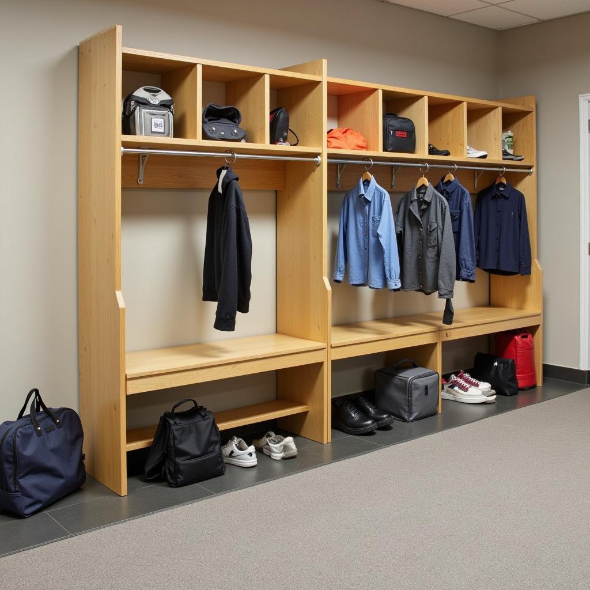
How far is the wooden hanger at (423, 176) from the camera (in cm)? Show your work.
Opposite edges: (424, 162), (422, 186)
Actual span ≈ 15.1 cm
Span in pixels = √((424 − 422)² + (186 − 162)²) = 24 px
Focal length ≈ 710 px
Depth = focal length × actual span ÷ span in pixels = 710 × 15.1 ÷ 24 = 446.7 cm
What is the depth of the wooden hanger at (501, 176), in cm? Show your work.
Opposite edges: (503, 166), (502, 184)
Actual span ≈ 12.8 cm
Span in pixels = √((503 − 502)² + (184 − 166)²) = 18 px
Depth = focal length × actual span ÷ span in pixels = 710 × 12.8 ÷ 18 = 504.9 cm
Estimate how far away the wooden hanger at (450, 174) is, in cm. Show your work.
Opposite edges: (455, 164), (446, 182)
Actual span ≈ 14.0 cm
Span in pixels = √((455 − 446)² + (182 − 164)²) = 20 px
Depth = focal length × actual span ÷ span in pixels = 710 × 14.0 ÷ 20 = 497.0 cm
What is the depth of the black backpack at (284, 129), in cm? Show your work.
Opposite edges: (283, 107), (283, 144)
Actual span ≈ 20.4 cm
Span in pixels = 144 − 107 = 37 px
Depth = focal length × actual span ÷ span in pixels = 710 × 20.4 ÷ 37 = 391.5 cm
